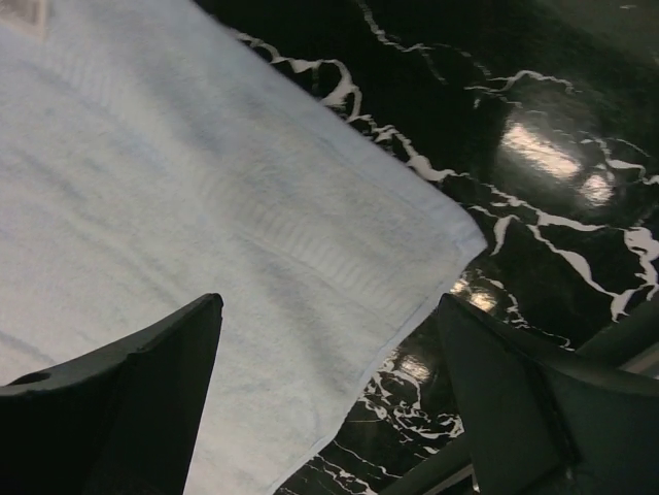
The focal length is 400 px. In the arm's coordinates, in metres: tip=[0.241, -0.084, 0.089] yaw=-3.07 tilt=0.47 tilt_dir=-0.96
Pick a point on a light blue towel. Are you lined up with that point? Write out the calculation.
Light blue towel: at (172, 174)
Going straight down, the gripper lands at: (367, 222)
Offset right in the picture ≈ -0.115 m
Offset up in the picture ≈ 0.020 m
Picture right, in the arm's axes = (cos(yaw), sin(yaw)) = (cos(-3.07), sin(-3.07)) = (-0.997, -0.072)
Picture up, in the arm's axes = (-sin(yaw), cos(yaw)) = (0.072, -0.997)
Move = offset right × picture right + offset up × picture up = -0.115 × (-0.997, -0.072) + 0.020 × (0.072, -0.997) = (0.116, -0.012) m
Target = tip + move = (0.241, -0.084) + (0.116, -0.012) = (0.357, -0.096) m
Distance to move = √(0.116² + (-0.012)²) = 0.117 m
Lined up (within 0.02 m)? 0.117 ≥ 0.02, so no
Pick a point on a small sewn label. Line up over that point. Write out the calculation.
Small sewn label: at (22, 21)
Going straight down, the gripper lands at: (367, 222)
Offset right in the picture ≈ -0.185 m
Offset up in the picture ≈ 0.099 m
Picture right, in the arm's axes = (cos(yaw), sin(yaw)) = (cos(-3.07), sin(-3.07)) = (-0.997, -0.072)
Picture up, in the arm's axes = (-sin(yaw), cos(yaw)) = (0.072, -0.997)
Move = offset right × picture right + offset up × picture up = -0.185 × (-0.997, -0.072) + 0.099 × (0.072, -0.997) = (0.192, -0.085) m
Target = tip + move = (0.241, -0.084) + (0.192, -0.085) = (0.433, -0.169) m
Distance to move = √(0.192² + (-0.085)²) = 0.210 m
Already lined up (within 0.02 m)? 0.210 ≥ 0.02, so no
